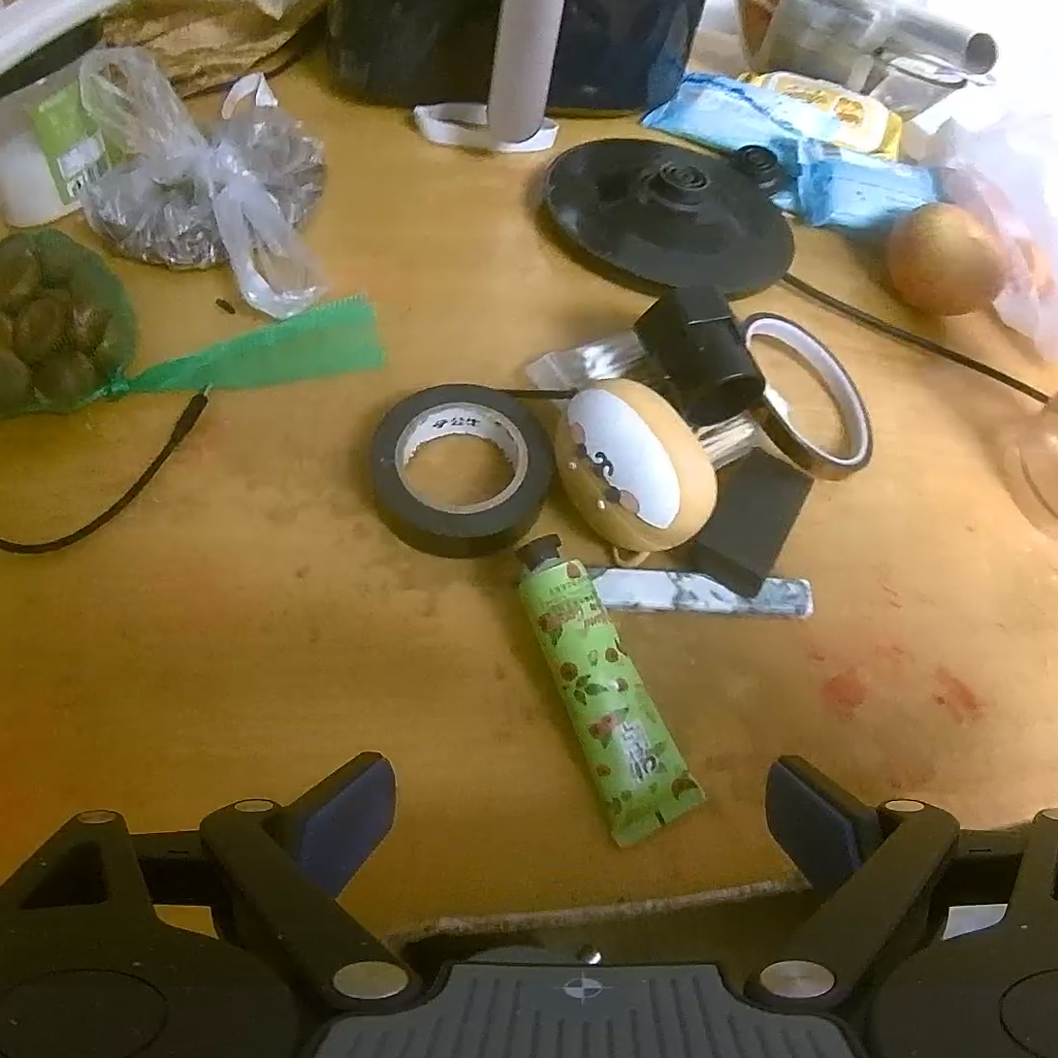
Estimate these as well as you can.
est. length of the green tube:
4 inches
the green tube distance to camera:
10 inches
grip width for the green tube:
1 inch
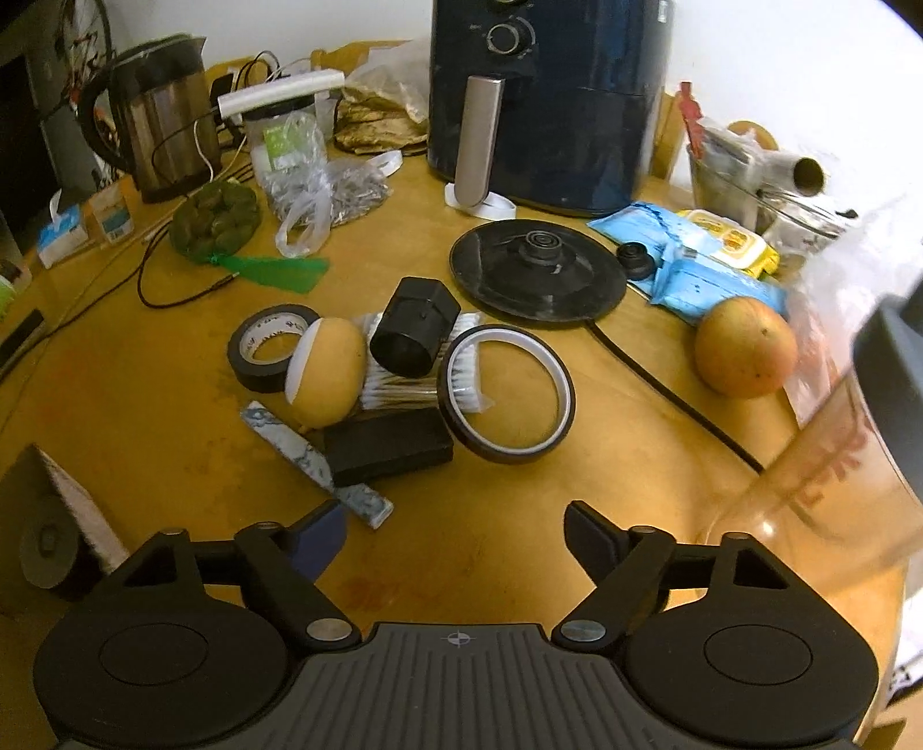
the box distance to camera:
9 inches
